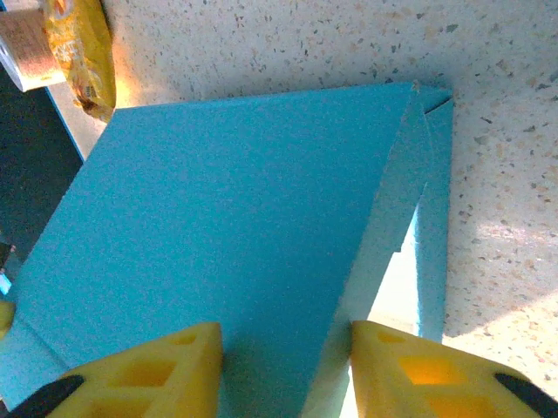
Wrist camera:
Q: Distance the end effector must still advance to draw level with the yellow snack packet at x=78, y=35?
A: That'd be 24.9 cm.
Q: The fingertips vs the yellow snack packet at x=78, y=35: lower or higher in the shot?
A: The fingertips are lower in the shot.
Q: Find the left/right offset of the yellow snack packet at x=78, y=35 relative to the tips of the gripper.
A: Around 17.0 cm to the left.
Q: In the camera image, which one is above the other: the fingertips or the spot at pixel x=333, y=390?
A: In the camera image, the fingertips are above the spot at pixel x=333, y=390.
